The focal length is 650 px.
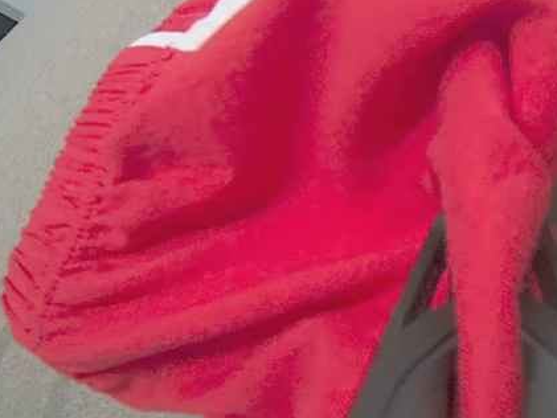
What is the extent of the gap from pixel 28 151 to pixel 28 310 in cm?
24.8

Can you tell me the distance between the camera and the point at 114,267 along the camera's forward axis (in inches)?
5.80

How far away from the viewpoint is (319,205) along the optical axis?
0.133 meters

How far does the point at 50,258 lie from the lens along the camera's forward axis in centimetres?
15.5

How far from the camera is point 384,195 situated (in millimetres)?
122

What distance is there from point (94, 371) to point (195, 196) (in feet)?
0.141

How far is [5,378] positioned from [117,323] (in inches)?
6.41

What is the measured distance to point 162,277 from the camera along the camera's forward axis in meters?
0.144

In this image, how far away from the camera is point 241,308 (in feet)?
0.444

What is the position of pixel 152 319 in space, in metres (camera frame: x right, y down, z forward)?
(-0.023, 0.021, 0.144)

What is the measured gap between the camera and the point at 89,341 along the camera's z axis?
14.8cm

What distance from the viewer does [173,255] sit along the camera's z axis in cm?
14.3

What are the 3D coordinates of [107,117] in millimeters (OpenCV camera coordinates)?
(-35, -20, 151)

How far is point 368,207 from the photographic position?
0.409ft

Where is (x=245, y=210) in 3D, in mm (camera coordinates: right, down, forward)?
(-6, 0, 140)
